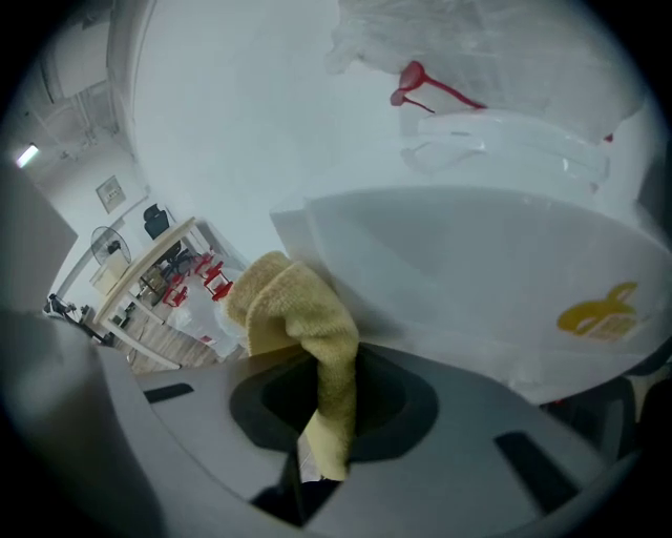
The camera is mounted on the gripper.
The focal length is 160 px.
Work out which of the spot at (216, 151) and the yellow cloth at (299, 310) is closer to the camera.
the yellow cloth at (299, 310)

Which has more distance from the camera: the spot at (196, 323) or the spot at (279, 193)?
the spot at (196, 323)

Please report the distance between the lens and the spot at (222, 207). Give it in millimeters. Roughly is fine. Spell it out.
six hundred forty-two millimetres

